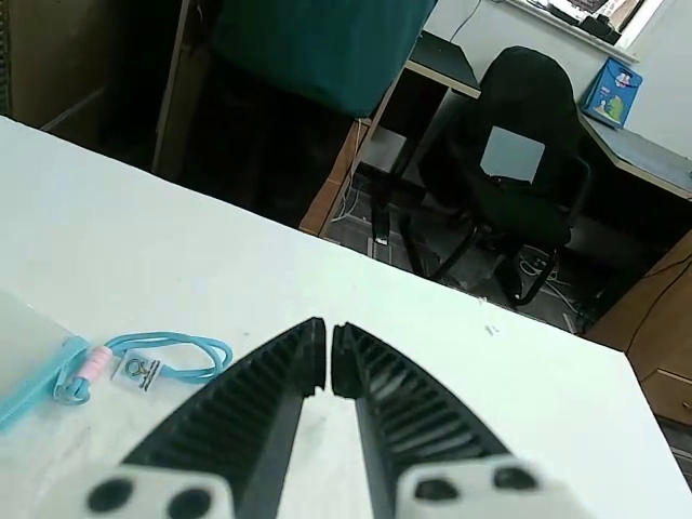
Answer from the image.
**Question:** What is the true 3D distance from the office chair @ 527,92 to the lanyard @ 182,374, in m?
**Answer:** Roughly 2.24 m.

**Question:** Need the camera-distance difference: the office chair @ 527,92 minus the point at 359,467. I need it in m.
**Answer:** Roughly 1.84 m.

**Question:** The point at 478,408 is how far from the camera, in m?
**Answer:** Roughly 0.51 m.

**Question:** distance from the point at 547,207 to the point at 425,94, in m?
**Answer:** Roughly 0.77 m.

